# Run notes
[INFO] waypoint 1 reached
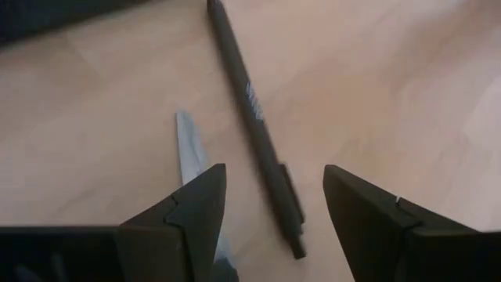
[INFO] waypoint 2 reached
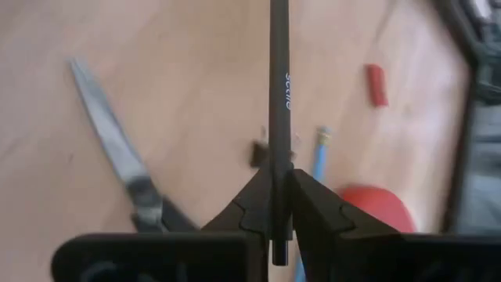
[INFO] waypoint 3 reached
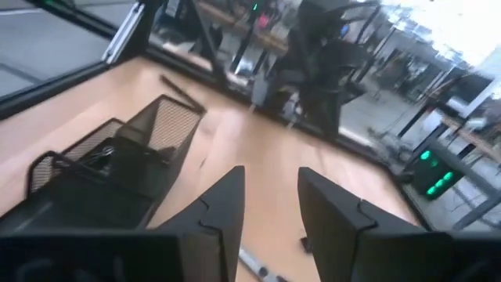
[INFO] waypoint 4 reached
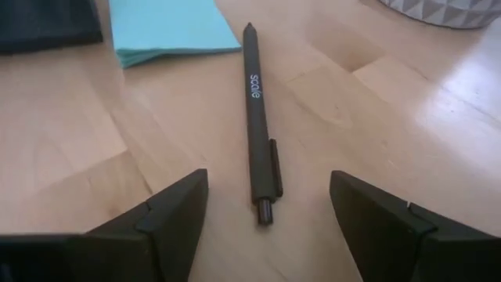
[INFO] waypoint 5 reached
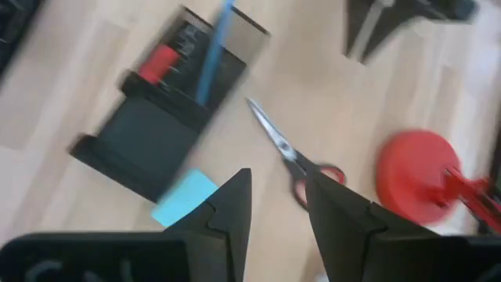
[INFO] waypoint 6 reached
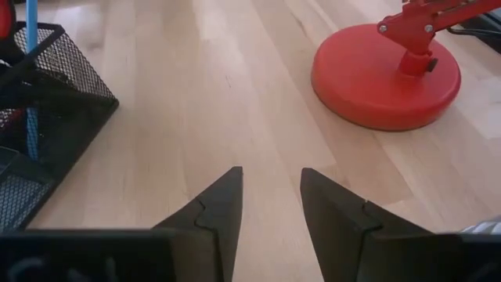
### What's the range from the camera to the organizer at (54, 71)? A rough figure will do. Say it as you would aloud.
twenty-three centimetres

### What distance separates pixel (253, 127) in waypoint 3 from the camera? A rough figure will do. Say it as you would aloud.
fifty-seven centimetres

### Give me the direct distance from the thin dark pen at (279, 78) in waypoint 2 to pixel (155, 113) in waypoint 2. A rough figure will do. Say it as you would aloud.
nine centimetres

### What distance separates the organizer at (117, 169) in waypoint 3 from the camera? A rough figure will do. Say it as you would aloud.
twenty-four centimetres

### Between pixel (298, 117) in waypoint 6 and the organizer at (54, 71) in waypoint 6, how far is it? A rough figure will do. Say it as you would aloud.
twenty-three centimetres

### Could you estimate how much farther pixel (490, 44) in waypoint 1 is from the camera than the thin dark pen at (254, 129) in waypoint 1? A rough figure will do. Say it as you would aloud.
nine centimetres

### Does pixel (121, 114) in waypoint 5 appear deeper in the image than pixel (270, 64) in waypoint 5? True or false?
false

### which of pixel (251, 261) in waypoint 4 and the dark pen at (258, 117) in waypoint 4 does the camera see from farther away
the dark pen at (258, 117) in waypoint 4

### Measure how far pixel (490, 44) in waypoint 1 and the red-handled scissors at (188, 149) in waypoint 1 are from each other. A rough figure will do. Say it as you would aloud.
twenty-seven centimetres

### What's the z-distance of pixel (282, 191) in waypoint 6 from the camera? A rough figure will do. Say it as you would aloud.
twenty-one centimetres

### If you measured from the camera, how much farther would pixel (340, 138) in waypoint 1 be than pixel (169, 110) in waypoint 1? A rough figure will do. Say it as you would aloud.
two centimetres

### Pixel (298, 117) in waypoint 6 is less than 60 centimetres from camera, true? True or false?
true

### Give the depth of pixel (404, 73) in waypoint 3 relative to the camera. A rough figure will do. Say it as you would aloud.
four hundred eleven centimetres

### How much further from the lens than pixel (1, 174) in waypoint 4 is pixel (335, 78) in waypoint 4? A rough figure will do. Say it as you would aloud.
five centimetres

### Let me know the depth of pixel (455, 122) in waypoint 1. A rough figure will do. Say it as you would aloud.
seventeen centimetres

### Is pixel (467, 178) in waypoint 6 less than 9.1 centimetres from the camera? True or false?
false

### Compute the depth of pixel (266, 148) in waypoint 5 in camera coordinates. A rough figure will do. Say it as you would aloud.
thirty-five centimetres

